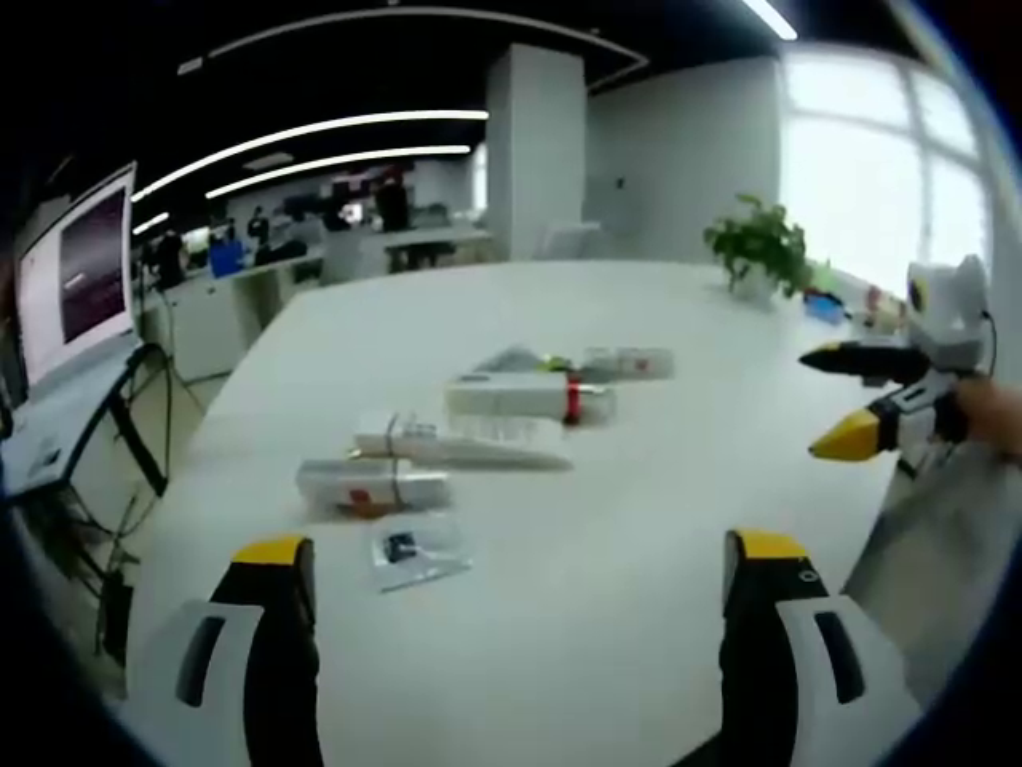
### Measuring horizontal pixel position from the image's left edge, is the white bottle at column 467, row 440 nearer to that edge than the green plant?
yes

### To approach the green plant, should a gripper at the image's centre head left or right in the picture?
right

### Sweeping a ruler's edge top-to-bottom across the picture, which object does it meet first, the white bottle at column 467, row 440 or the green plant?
the green plant

